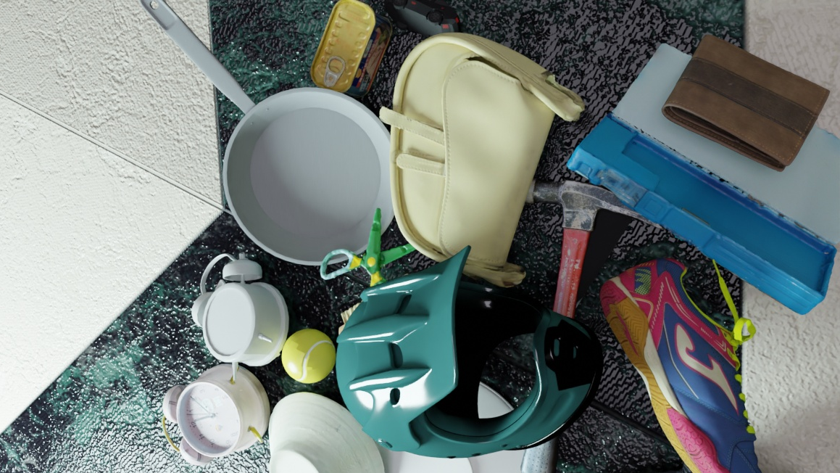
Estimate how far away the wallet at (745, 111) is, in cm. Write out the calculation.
Edges: (681, 73), (809, 133)
Physical size ≈ 12.9 cm
Apparent size = √((809 - 681)² + (133 - 73)²) = 141 px
Focal length ≈ 670 px
Distance from the camera = focal length × physical size / apparent size = 670 × 12.9 / 141 = 61.3 cm
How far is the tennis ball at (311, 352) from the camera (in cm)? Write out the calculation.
Edges: (308, 328), (308, 383)
Physical size ≈ 6.7 cm
Apparent size = 383 - 328 = 55 px
Distance from the camera = focal length × physical size / apparent size = 670 × 6.7 / 55 = 81.6 cm
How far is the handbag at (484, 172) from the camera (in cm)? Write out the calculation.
Edges: (504, 45), (430, 258)
Physical size ≈ 22.9 cm
Apparent size = √((504 - 430)² + (258 - 45)²) = 225 px
Distance from the camera = focal length × physical size / apparent size = 670 × 22.9 / 225 = 68.2 cm
